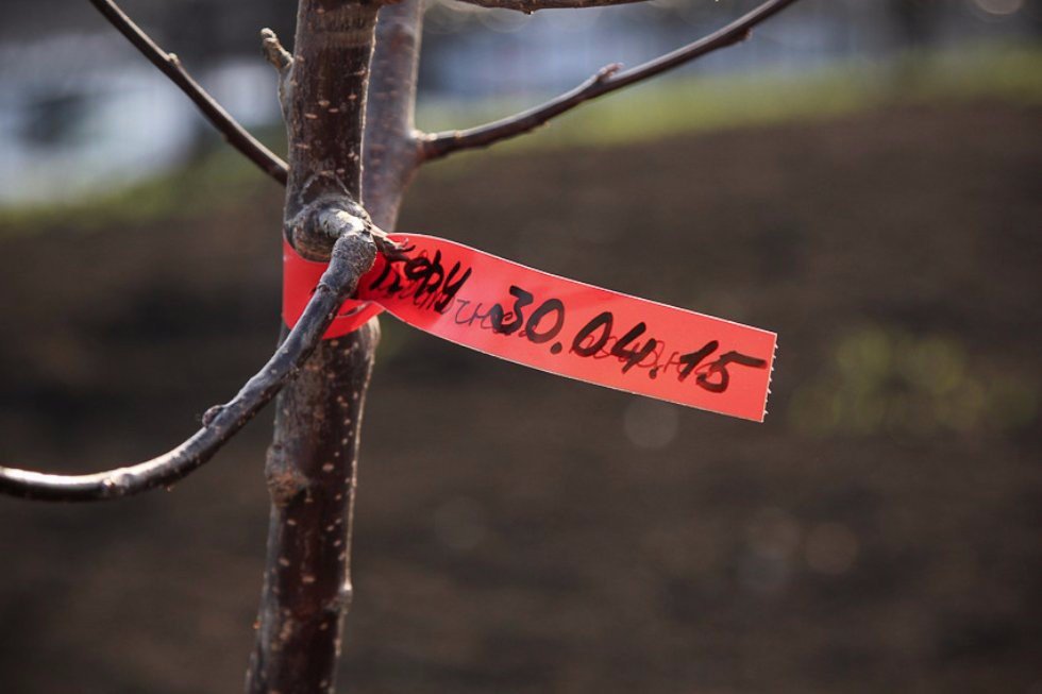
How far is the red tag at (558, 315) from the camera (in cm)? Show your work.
Endpoints: (282, 268), (773, 364)
Real size ≈ 14.2 cm
Apparent size = sqrt((773 - 282)^2 + (364 - 268)^2) = 500 px
Focal length ≈ 3070 px
Distance = focal length * real size / apparent size = 3070 * 14.2 / 500 = 87.2 cm
